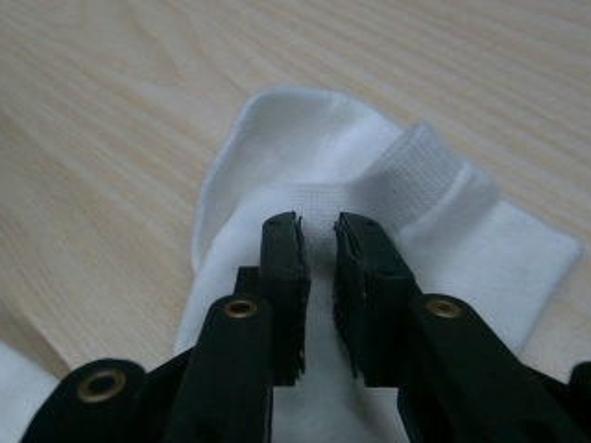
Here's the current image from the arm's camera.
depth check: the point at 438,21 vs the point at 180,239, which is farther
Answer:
The point at 438,21
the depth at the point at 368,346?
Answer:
0.074 m
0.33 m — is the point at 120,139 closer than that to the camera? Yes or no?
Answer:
Yes
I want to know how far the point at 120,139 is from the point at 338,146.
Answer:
0.079 m
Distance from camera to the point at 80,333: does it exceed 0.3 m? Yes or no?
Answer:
No
